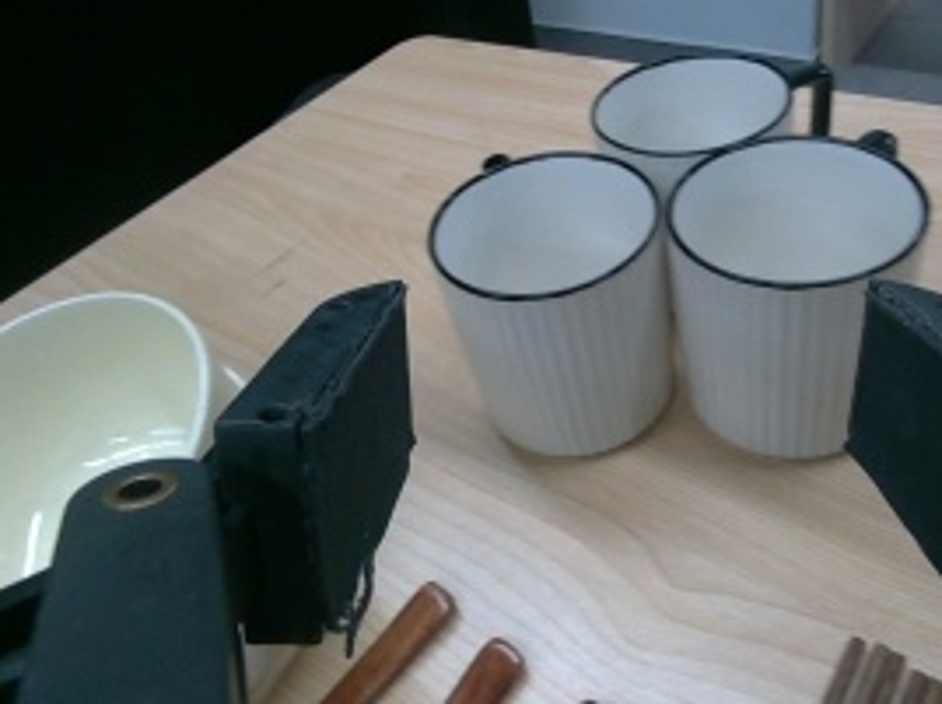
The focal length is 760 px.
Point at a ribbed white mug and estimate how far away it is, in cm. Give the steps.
Pixel: (800, 215)
Opposite edges: (798, 138), (798, 457)
Span in the image = 457 − 138 = 319 px
Real span ≈ 12.1 cm
Depth = focal length × real span / span in the image = 760 × 12.1 / 319 = 28.8 cm
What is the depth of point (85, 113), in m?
1.272
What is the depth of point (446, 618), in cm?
26.7
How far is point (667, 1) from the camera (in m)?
1.692
